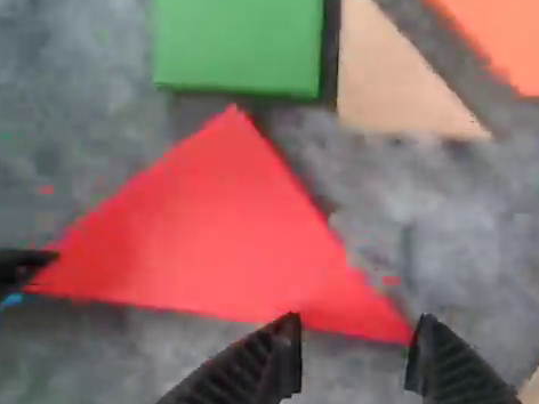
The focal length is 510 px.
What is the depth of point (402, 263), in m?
0.126
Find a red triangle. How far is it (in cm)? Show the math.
Position in the image: (217, 234)
Edges: (219, 317), (247, 117)
Size in pixels = sqrt((247 - 219)^2 + (317 - 117)^2) = 202 px
Real size ≈ 4.6 cm
Distance from the camera = focal length * real size / size in pixels = 510 * 4.6 / 202 = 11.6 cm
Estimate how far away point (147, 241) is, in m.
0.117
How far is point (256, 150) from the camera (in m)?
0.114
